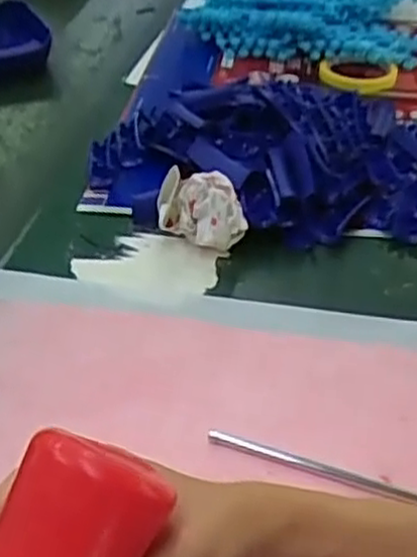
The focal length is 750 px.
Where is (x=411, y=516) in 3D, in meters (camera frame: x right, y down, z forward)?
(0.101, 0.119, 0.369)

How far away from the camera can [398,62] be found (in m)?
0.994

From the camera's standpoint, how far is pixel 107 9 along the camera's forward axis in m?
1.117

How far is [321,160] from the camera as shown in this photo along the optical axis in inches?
28.13

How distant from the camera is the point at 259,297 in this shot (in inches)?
23.42

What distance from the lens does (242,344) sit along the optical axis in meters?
0.546

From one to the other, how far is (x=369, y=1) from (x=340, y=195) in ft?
1.590

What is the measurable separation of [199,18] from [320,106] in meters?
0.330

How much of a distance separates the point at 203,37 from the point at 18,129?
317 millimetres

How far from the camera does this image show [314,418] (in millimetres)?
496

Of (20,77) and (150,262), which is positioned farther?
(20,77)

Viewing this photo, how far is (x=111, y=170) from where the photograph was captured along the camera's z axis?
0.733 m

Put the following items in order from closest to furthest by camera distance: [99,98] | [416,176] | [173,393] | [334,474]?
[334,474] < [173,393] < [416,176] < [99,98]

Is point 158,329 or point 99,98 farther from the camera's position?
point 99,98

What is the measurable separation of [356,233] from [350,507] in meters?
0.351

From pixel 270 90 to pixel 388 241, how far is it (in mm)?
199

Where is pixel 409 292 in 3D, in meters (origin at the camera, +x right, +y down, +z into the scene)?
(0.165, 0.011, 0.616)

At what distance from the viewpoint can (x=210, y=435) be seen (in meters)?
0.475

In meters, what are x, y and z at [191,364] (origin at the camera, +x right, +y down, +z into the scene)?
(-0.012, 0.062, 0.532)

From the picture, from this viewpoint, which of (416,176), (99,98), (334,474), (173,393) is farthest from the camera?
(99,98)

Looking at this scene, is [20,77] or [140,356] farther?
[20,77]

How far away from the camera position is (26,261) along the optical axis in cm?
62.0

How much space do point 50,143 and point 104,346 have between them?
32.2 cm
